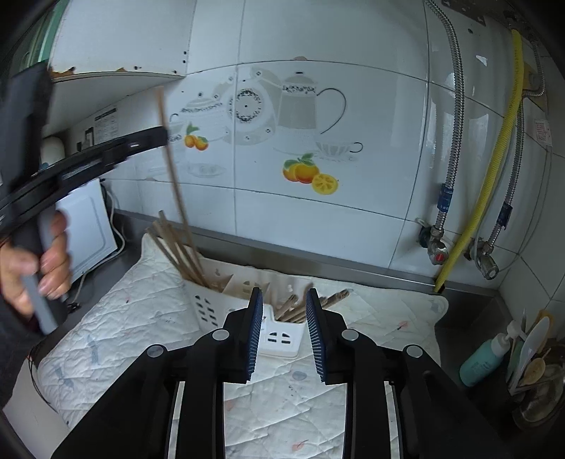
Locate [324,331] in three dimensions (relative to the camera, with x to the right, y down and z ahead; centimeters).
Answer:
(1.8, 3.9, 8.5)

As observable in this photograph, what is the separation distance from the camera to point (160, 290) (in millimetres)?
458

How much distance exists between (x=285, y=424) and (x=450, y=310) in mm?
409

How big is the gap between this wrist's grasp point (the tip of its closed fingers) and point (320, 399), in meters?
0.269

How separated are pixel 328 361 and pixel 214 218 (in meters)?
0.450

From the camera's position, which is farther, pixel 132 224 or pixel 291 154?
pixel 132 224

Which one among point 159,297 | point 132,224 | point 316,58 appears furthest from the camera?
point 132,224

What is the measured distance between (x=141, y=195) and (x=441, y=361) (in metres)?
0.858

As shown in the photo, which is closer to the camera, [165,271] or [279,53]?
[279,53]

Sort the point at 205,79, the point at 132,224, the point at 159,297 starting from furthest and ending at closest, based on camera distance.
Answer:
the point at 132,224
the point at 159,297
the point at 205,79

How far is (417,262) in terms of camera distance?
37.3 cm

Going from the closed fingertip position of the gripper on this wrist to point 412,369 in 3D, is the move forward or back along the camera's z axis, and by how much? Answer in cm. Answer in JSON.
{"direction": "back", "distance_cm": 7.4}

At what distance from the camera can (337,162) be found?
0.340 m

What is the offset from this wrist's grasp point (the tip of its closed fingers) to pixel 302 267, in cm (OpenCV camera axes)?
(4.1, 1.8, 30.7)

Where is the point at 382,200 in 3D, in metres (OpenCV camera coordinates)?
(0.174, -0.069, 0.345)

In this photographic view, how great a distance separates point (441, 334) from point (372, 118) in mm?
479

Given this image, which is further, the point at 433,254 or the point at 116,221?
the point at 116,221

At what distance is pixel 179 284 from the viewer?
48.2cm

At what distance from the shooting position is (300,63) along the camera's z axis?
0.271 metres

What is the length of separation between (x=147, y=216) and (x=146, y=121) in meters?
0.274

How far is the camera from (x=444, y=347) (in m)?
0.337

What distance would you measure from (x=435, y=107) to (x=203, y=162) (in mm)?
452

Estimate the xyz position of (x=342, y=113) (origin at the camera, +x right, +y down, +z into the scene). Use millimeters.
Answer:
(98, -203, 297)

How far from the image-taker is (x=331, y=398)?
275 mm

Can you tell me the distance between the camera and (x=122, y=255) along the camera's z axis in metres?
0.578

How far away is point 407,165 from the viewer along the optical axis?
11.86 inches

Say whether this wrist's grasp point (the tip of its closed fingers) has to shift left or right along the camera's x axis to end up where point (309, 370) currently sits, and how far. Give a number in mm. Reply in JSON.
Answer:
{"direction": "right", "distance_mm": 46}
